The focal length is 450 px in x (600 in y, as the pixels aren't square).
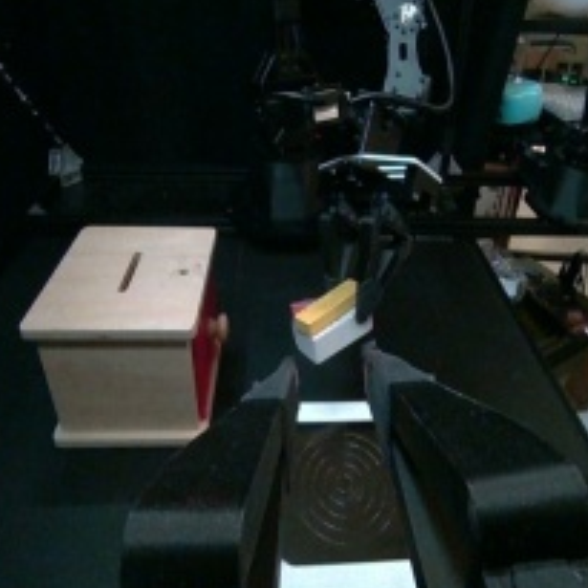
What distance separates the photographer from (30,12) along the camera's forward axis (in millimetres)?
852

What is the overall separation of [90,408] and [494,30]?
806mm

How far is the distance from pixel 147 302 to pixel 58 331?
0.247 feet

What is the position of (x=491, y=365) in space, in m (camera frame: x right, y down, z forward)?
(0.245, 0.067, 0.538)

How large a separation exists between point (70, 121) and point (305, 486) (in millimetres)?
800

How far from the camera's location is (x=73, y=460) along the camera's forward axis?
45.0 centimetres

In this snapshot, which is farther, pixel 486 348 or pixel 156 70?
pixel 156 70

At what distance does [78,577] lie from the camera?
1.221ft

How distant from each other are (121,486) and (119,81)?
67.9cm

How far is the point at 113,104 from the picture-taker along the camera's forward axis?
0.923 meters

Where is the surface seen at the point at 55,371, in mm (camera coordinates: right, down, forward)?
(-218, 54, 426)

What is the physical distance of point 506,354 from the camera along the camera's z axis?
55.1 centimetres

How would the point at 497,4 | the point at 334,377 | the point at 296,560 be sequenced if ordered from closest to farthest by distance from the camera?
the point at 296,560
the point at 334,377
the point at 497,4

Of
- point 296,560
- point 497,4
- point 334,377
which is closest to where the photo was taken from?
point 296,560

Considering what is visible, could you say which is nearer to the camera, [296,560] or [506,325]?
[296,560]

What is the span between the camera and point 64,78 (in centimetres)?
90.3

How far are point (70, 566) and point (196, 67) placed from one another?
0.722m

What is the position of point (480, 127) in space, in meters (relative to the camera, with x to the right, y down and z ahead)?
(0.374, -0.251, 0.880)

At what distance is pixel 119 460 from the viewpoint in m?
0.450

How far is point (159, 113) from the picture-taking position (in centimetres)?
93.2

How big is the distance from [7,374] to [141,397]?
20.7cm

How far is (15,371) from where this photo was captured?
537mm

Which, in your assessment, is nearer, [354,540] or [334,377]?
[354,540]
